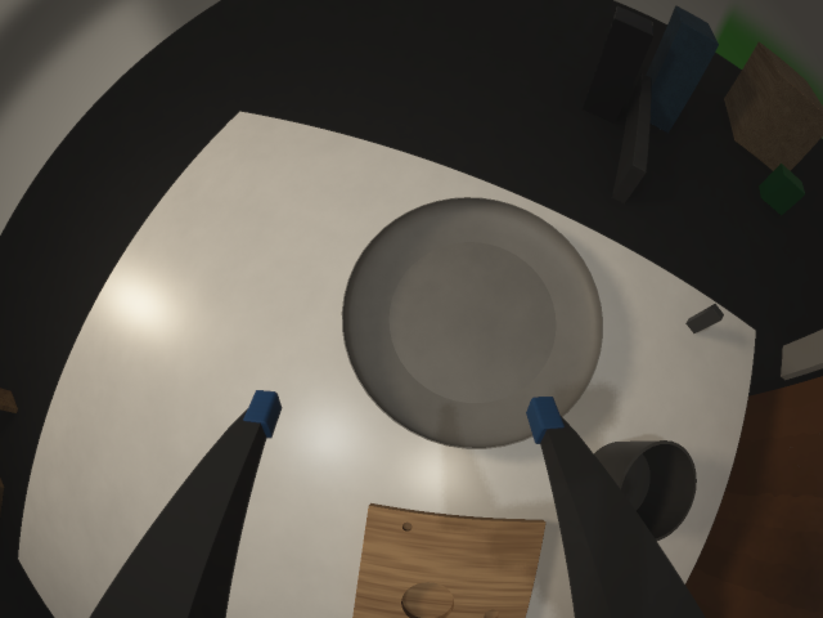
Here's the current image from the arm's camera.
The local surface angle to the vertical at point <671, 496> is 0 deg.
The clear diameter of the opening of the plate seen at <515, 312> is 0.262 metres.
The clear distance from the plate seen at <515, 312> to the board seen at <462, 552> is 0.070 metres.
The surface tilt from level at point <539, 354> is 0 deg.
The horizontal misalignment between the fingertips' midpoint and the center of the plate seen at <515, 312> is 0.119 metres.
